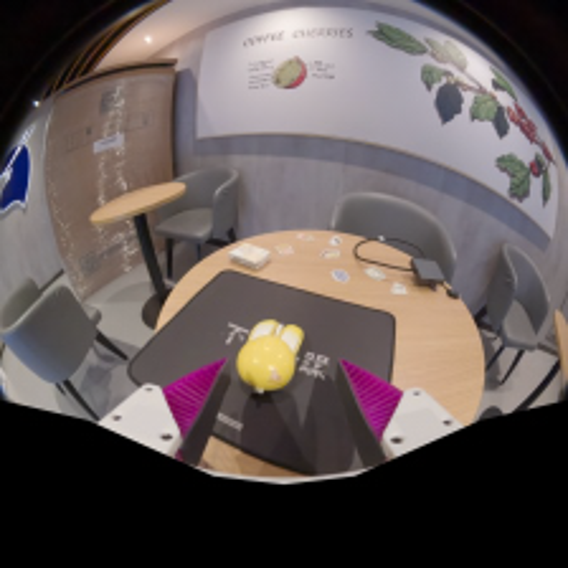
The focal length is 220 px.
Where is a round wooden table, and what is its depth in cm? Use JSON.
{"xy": [305, 257], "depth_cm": 44.2}
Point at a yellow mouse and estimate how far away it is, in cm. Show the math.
Location: (267, 363)
Edges: (241, 348), (295, 363)
Apparent span = sqrt((295 - 241)^2 + (363 - 348)^2) = 56 px
Real span: about 5.5 cm
Depth = focal length * real span / apparent span = 220 * 5.5 / 56 = 21.6 cm
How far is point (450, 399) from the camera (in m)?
0.19
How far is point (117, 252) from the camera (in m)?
1.53
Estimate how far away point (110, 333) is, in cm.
116.6
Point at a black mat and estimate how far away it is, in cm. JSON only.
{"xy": [356, 330], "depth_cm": 28.8}
